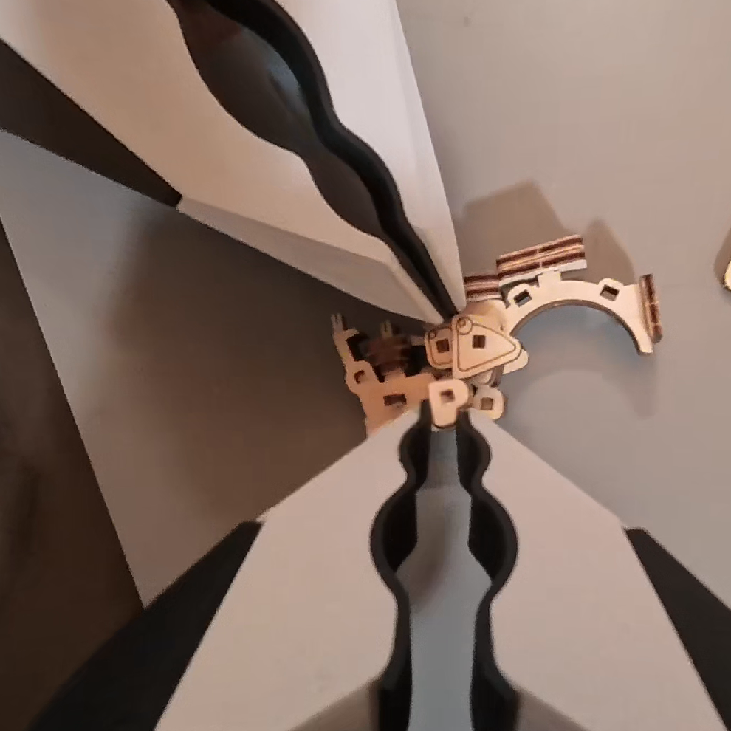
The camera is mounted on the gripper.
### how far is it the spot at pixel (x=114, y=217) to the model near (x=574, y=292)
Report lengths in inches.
Somewhere around 6.4 inches.

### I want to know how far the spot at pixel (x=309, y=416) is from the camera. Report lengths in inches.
The spot at pixel (x=309, y=416) sits about 7.8 inches away.

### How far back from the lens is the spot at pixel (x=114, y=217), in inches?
Close to 9.1 inches.

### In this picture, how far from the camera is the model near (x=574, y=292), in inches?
6.1 inches from the camera.

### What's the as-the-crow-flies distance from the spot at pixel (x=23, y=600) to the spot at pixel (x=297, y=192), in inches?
About 7.8 inches, straight-line.

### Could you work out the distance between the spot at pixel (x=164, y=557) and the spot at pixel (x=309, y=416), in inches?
roughly 3.0 inches

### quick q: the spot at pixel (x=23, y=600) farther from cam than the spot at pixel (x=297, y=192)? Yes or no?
Yes.

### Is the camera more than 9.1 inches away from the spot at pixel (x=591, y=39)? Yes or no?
No.

